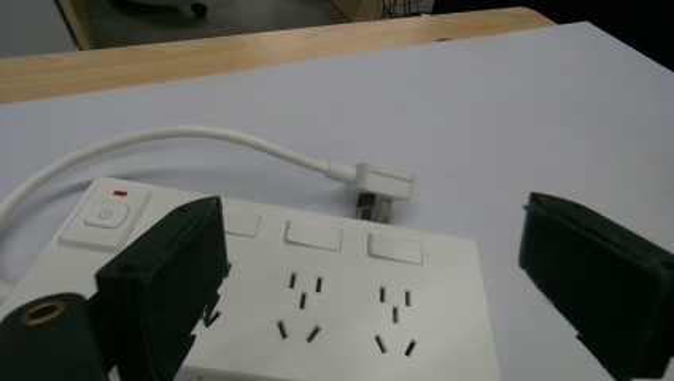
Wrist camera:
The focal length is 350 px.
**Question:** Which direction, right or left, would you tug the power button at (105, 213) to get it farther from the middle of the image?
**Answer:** Left.

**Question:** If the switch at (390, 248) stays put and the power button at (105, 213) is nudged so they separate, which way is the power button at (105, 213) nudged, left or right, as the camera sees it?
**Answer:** Left.

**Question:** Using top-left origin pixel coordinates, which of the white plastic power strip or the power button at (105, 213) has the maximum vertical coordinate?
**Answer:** The white plastic power strip.

